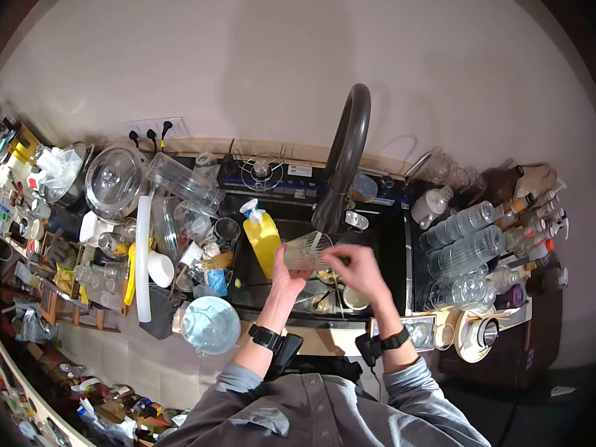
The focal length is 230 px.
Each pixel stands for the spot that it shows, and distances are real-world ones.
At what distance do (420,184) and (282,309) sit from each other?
1.812 ft

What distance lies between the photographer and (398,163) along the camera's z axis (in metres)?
0.659

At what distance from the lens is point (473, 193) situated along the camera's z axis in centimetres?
60.1

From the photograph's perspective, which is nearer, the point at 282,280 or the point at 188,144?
the point at 282,280

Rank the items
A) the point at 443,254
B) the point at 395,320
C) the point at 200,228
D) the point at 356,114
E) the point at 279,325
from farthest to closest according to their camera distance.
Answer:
1. the point at 200,228
2. the point at 443,254
3. the point at 279,325
4. the point at 395,320
5. the point at 356,114

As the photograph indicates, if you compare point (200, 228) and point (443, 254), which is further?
point (200, 228)

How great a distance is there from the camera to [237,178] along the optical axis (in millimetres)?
607

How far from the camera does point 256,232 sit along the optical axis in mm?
593

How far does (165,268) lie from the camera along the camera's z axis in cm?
46.2

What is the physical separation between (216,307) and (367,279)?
345mm

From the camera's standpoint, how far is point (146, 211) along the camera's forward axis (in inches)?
19.13

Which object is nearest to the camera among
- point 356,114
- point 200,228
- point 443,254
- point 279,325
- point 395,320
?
point 356,114

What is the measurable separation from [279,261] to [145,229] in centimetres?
34.8

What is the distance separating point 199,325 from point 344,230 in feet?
1.438

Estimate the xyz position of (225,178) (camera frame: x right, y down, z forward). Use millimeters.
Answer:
(-202, -125, 606)

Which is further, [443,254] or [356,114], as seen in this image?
[443,254]

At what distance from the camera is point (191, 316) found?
0.466m

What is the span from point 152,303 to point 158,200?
26.6cm

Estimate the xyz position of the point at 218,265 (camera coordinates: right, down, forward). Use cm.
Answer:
(-22.9, 12.1, 62.7)

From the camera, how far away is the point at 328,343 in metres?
0.512

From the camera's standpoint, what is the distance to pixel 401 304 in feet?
1.954

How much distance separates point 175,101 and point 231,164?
0.239 meters

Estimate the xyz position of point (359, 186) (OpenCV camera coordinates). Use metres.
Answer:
(0.167, -0.098, 0.597)
